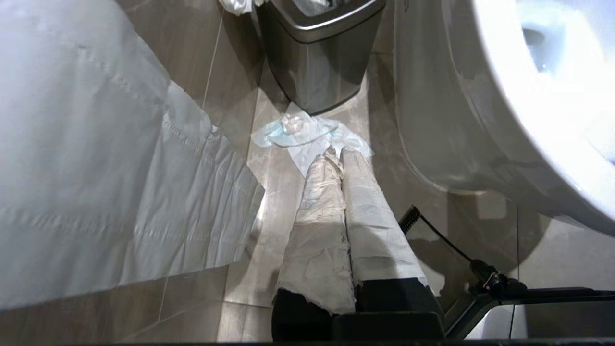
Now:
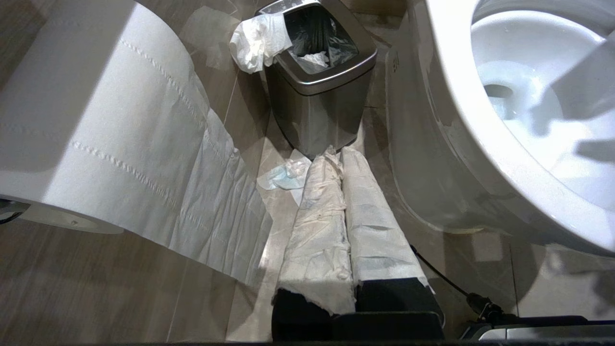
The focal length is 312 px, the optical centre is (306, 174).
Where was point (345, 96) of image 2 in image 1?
[349, 42]
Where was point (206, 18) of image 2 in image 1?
out of view
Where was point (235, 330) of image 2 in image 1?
[232, 291]
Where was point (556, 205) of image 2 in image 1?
[598, 189]
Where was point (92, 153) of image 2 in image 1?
out of view
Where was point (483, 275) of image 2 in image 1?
[486, 237]
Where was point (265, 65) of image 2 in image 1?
[255, 4]
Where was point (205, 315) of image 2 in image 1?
[200, 283]
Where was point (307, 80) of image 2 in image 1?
[305, 24]
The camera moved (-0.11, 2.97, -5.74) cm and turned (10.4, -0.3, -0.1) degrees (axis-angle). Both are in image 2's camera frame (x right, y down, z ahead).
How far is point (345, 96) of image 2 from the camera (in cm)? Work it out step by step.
Match in image 1: (349, 42)
Lens distortion: small
Without the rotation = (349, 42) rotated by (-10.4, 0.3, 0.1) degrees = (348, 105)
Disparity in y = 105 - 96 = 9 px, too small to triangulate
Estimated depth: about 60.2 cm
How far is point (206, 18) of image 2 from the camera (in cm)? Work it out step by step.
Match in image 1: out of view, so can't triangulate
Estimated depth: about 43.4 cm
